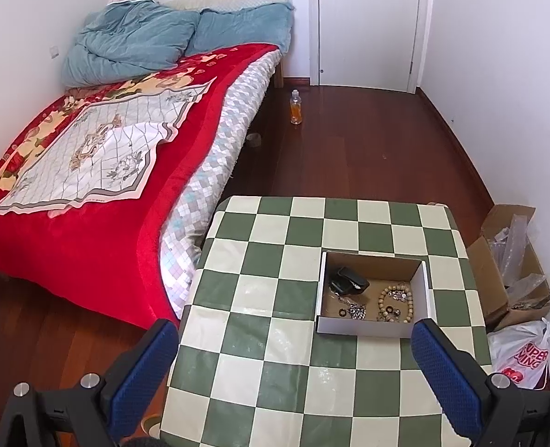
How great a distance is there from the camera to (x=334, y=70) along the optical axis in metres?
2.132

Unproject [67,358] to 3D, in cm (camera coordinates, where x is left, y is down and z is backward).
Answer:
(85.2, 52.7, -82.6)

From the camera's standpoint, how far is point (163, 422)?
1.156ft

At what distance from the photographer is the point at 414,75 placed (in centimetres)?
200.5

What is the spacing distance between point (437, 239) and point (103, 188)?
0.840 metres

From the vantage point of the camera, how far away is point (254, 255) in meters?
0.569

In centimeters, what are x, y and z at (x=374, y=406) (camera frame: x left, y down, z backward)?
(-14.9, 28.2, -35.3)

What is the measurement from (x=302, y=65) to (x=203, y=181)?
1920mm

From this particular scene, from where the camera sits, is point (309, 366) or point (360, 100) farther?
point (360, 100)

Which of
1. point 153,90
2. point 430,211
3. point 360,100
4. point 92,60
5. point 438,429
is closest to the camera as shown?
point 438,429

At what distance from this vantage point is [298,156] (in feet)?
5.034

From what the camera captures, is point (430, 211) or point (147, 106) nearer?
point (430, 211)

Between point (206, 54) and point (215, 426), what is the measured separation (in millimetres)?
1960

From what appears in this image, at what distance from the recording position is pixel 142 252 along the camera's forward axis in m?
0.552

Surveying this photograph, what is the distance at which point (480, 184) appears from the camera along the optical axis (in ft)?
4.030

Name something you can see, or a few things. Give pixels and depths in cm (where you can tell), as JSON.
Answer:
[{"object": "shallow cardboard box", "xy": [366, 327], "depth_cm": 40.5}, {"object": "wooden bead bracelet", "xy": [396, 296]}, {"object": "red blanket", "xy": [73, 182], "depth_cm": 75.9}, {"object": "green-and-cream checkered table", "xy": [273, 368], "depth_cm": 41.4}]

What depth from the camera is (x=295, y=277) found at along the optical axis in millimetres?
526

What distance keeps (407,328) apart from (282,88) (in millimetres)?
2289
